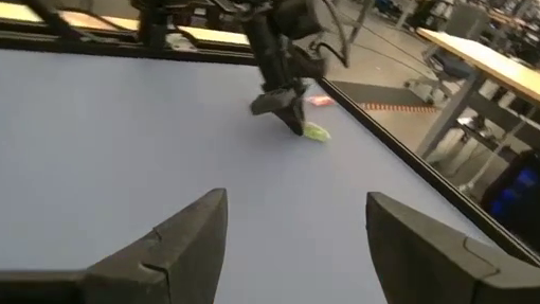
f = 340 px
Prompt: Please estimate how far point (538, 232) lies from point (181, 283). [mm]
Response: Just about 2764 mm.

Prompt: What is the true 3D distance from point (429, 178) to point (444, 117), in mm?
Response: Looks like 1963 mm.

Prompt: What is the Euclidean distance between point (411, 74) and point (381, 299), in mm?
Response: It comes to 4591 mm.

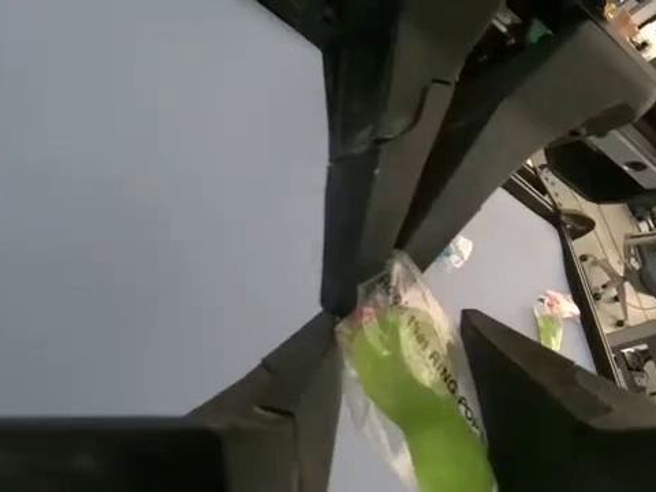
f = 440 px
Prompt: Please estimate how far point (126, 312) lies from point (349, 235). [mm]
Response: Just about 135 mm.

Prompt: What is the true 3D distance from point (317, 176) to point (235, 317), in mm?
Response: Looks like 129 mm.

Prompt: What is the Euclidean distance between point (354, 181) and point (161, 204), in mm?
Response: It comes to 156 mm.

